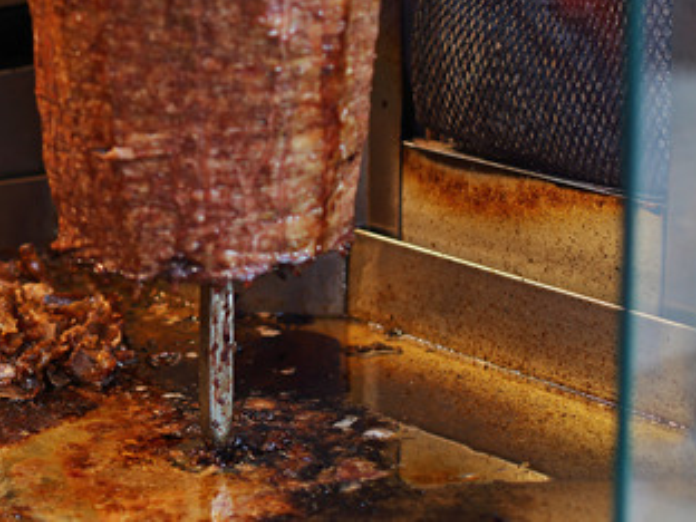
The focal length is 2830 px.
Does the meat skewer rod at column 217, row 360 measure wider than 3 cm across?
no

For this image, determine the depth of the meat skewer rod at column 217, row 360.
Maybe 62.5 in.

